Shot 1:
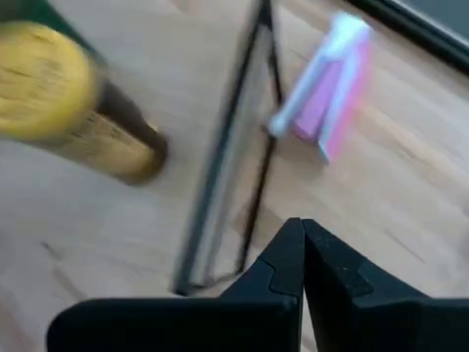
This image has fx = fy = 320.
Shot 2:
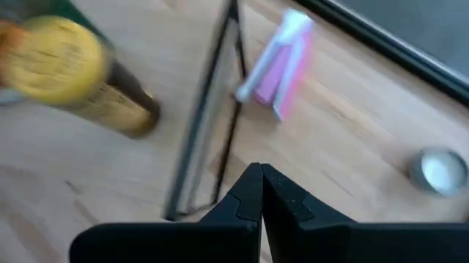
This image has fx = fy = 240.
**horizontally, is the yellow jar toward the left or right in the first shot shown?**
Left.

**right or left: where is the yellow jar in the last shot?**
Left.

